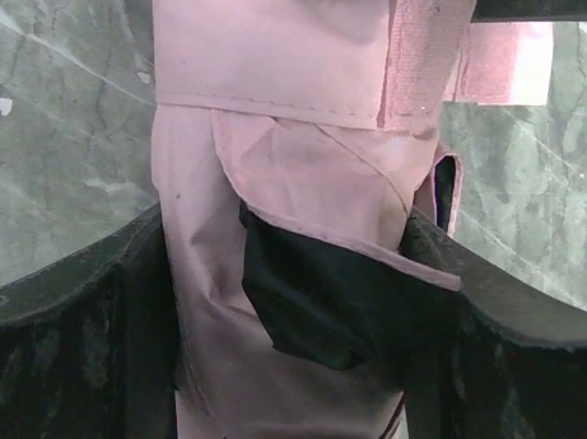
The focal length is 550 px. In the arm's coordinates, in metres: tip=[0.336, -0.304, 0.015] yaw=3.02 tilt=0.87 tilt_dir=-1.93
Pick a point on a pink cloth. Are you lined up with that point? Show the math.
Pink cloth: at (306, 80)
Spot straight below the gripper: (291, 206)
Offset right in the picture ≈ -0.008 m (measured parallel to the ground, though from here the point appears right of the landing spot)
Offset up in the picture ≈ 0.030 m
Picture right, in the arm's axes = (cos(yaw), sin(yaw)) = (cos(3.02), sin(3.02)) = (-0.993, 0.121)
Picture up, in the arm's axes = (-sin(yaw), cos(yaw)) = (-0.121, -0.993)
Move = offset right × picture right + offset up × picture up = -0.008 × (-0.993, 0.121) + 0.030 × (-0.121, -0.993) = (0.004, -0.031) m
New position = tip + move = (0.336, -0.304) + (0.004, -0.031) = (0.340, -0.335) m
Length of the move = √(0.004² + (-0.031)²) = 0.031 m
Lined up (within 0.02 m)? 0.031 ≥ 0.02, so no
